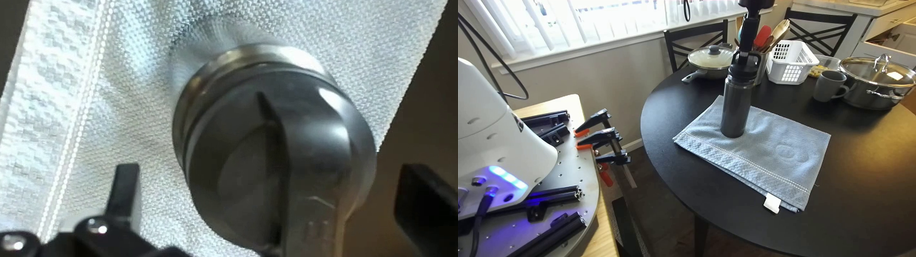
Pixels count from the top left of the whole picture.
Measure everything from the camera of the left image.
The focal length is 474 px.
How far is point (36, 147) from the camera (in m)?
0.434
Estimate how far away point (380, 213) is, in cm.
46.6
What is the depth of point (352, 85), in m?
0.413
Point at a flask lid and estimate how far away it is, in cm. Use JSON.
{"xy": [294, 161], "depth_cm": 14.4}
